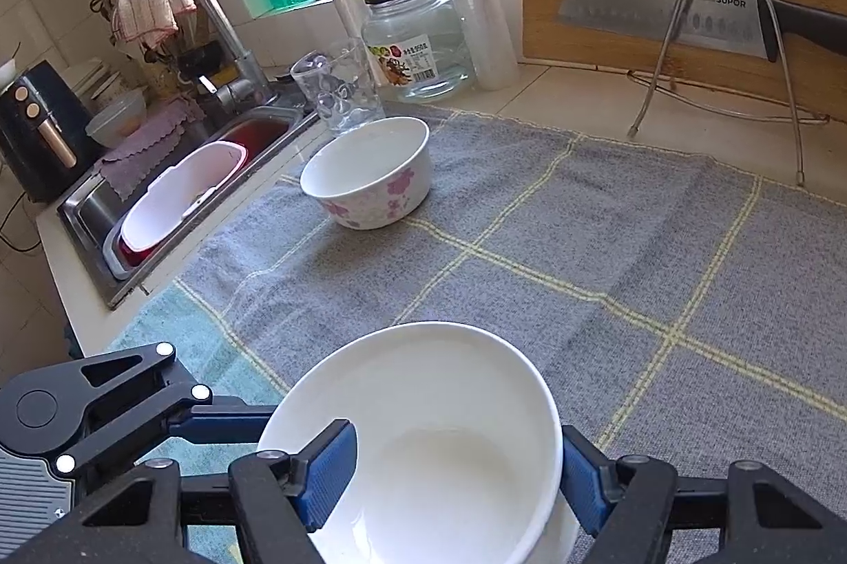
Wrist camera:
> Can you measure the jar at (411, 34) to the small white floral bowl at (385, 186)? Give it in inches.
9.5 in.
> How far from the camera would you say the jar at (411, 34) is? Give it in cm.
48.7 cm.
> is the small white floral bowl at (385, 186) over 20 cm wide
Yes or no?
No.
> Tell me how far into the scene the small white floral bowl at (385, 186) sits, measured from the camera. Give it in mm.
359 mm.
